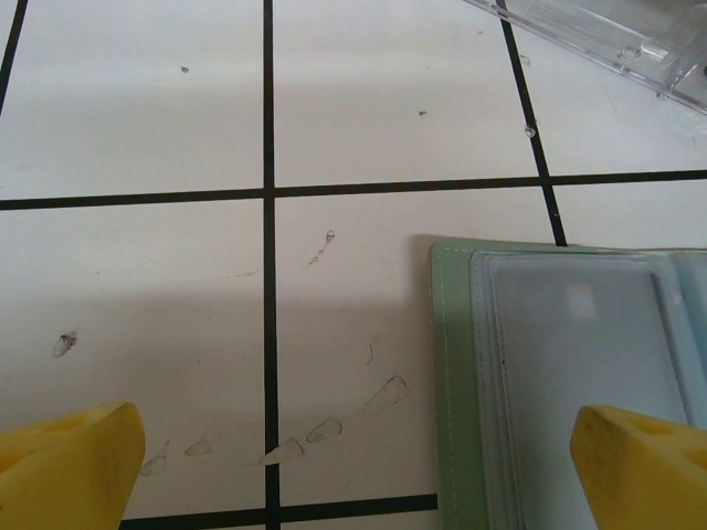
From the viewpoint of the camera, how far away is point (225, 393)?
13.0cm

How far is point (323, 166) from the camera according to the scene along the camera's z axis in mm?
157

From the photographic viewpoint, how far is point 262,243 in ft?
0.478

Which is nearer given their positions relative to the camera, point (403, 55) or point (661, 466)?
point (661, 466)

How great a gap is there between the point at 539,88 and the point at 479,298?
9.4 cm

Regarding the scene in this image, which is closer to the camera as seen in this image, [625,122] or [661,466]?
[661,466]

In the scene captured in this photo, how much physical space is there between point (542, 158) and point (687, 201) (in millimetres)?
54

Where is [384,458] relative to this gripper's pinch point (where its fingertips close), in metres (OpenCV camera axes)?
(0.008, 0.021, 0.031)

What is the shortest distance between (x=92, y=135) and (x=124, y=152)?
15mm

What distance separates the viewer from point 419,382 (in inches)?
5.23

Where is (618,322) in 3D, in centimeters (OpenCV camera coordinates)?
(8.4, 1.7, 13.7)

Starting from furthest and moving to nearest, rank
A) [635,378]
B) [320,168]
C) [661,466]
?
[320,168]
[635,378]
[661,466]

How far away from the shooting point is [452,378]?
0.430ft

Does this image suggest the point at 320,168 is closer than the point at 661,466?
No

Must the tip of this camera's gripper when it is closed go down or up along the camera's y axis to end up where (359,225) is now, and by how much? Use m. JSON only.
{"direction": "up", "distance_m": 0.048}

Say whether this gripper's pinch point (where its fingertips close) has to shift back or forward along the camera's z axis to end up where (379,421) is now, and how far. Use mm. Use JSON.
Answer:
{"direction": "forward", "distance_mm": 35}

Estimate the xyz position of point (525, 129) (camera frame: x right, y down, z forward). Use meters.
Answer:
(0.066, -0.052, 0.165)

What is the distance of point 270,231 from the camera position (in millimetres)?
147

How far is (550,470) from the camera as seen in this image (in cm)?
11.9

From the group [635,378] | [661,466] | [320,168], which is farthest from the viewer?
[320,168]

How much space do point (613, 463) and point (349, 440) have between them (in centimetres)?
6.9

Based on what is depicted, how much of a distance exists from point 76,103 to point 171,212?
0.061 metres

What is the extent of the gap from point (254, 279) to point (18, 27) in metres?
0.146

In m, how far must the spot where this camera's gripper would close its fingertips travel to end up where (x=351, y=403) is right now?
0.037

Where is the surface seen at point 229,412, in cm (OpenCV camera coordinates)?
(-3.6, 4.3, 12.8)

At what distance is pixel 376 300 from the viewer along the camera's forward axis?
14.1 cm

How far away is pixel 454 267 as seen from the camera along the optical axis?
0.143 metres
